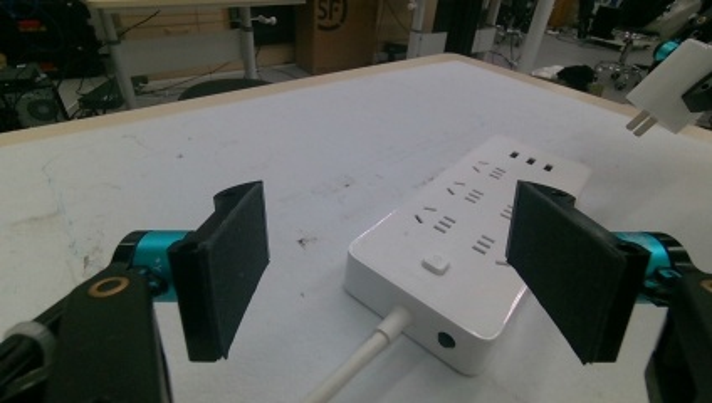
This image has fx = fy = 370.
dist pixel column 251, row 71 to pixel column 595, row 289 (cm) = 204.3
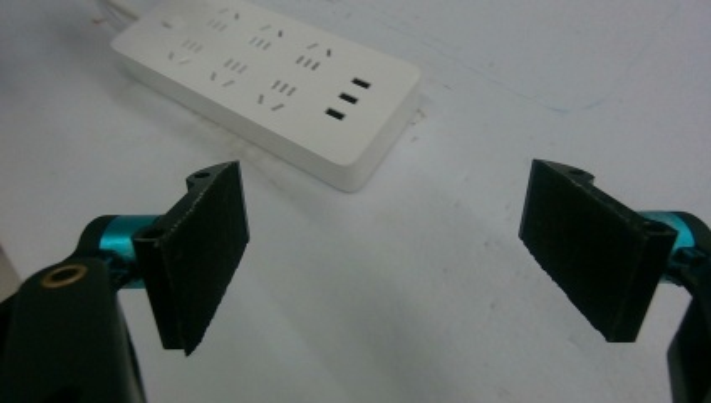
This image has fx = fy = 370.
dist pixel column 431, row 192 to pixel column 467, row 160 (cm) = 3.2
